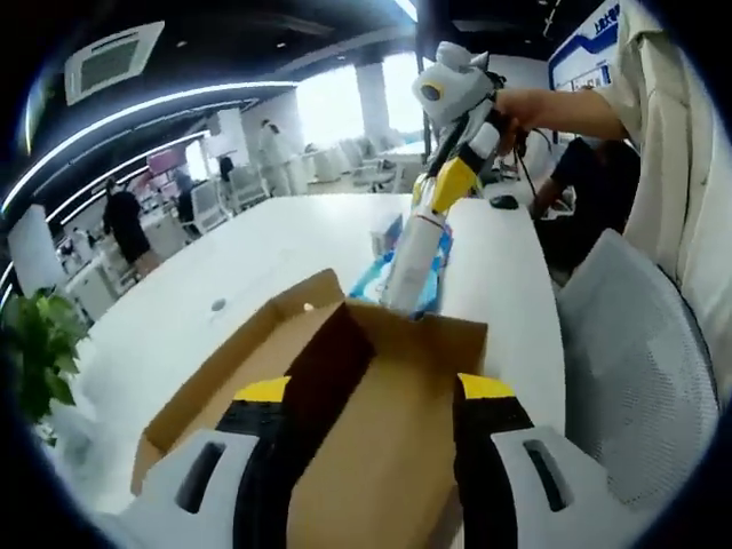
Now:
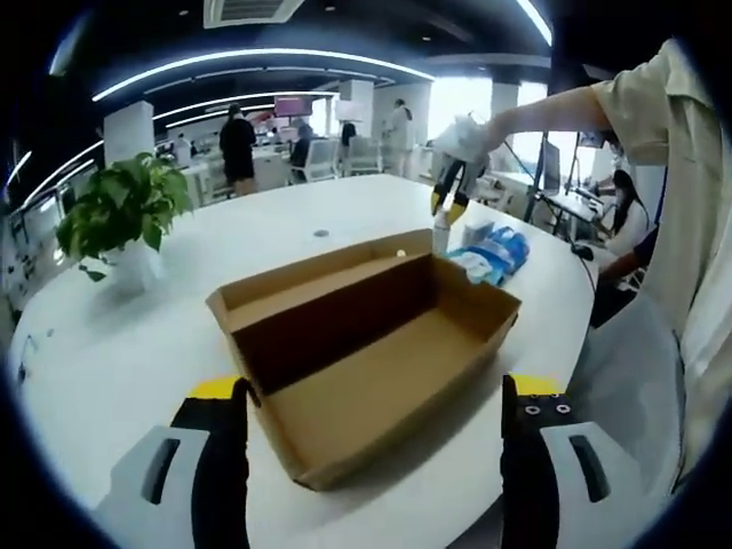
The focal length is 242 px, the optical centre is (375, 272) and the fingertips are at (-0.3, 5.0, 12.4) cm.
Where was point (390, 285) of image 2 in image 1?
[319, 356]
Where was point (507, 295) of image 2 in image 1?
[468, 323]
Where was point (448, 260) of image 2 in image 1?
[369, 302]
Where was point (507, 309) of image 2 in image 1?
[471, 336]
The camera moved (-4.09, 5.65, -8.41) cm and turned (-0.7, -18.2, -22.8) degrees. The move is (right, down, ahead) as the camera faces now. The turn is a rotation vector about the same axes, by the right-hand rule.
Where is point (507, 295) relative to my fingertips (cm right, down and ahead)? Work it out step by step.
In image 1: (468, 323)
Lens distortion: noticeable, but triangulation still works here
With the camera's turn undone = (468, 323) rotated by (0.7, 18.2, 22.8) degrees = (535, 383)
Shift in y = 383 - 295 = 88 px
Pixels from centre = 383 - 272 = 111 px
Depth = (focal length * move down - pixels from centre * move ahead) / shift = (242 * 5.65 - 111 * (-8.41)) / 88 = (1367.3 - (-933.51)) / 88 = 2300.81 / 88 = 26.1 cm
Right of the camera ≈ 16.0 cm
Down from the camera ≈ 2.8 cm
Offset = (right, down, depth) - fingertips = (16.0, 2.8, 26.1) - (-0.3, 5.0, 12.4) = (16.3, -2.2, 13.7) cm
Would closing now pinch that exact spot? no
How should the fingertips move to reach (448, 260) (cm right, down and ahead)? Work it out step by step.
In image 1: (369, 302)
Lens distortion: small
With the camera's turn undone = (369, 302) rotated by (0.7, 18.2, 22.8) degrees = (435, 311)
Shift in y = 311 - 260 = 51 px
Pixels from centre = 311 - 272 = 39 px
Depth = (focal length * move down - pixels from centre * move ahead) / shift = (242 * 5.65 - 39 * (-8.41)) / 51 = (1367.3 - (-327.99)) / 51 = 1695.29 / 51 = 33.2 cm
Right of the camera ≈ 10.5 cm
Down from the camera ≈ -1.8 cm
Offset = (right, down, depth) - fingertips = (10.5, -1.8, 33.2) - (-0.3, 5.0, 12.4) = (10.8, -6.8, 20.8) cm
Would closing now pinch that exact spot? no
